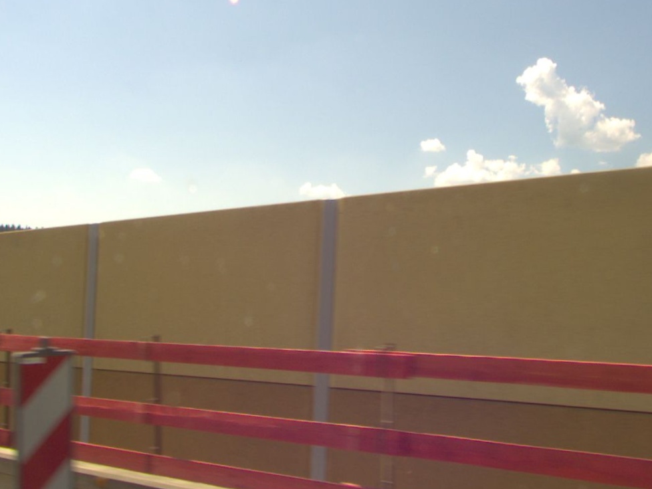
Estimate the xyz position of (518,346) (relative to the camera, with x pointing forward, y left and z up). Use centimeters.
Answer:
(744, -221, -112)

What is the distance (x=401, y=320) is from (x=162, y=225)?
181 inches

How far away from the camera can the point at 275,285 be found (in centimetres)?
944

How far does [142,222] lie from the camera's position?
1108cm

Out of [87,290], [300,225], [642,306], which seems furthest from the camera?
[87,290]

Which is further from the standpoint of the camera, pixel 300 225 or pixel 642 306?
pixel 300 225

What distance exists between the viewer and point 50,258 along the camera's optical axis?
489 inches

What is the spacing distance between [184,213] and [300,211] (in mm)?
2235

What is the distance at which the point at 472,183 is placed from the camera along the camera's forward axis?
8080 mm

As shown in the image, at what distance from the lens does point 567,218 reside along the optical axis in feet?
23.9

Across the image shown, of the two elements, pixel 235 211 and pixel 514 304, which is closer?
pixel 514 304

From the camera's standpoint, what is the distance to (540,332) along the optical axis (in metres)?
7.33

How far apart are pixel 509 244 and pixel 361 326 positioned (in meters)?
2.21

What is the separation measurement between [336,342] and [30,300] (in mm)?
6981

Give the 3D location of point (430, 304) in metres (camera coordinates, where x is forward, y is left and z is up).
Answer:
(8.10, -1.30, -0.72)

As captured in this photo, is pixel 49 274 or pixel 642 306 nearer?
pixel 642 306

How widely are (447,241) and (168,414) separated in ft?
17.2

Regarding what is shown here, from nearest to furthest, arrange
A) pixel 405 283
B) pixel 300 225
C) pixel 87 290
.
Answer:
pixel 405 283 < pixel 300 225 < pixel 87 290

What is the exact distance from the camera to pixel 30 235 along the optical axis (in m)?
12.8

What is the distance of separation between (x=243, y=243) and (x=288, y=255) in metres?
0.87

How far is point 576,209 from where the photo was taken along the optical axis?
23.8ft

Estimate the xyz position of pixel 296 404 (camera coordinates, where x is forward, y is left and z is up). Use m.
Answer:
(9.07, 0.42, -2.15)

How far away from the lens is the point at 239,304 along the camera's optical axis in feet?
32.2
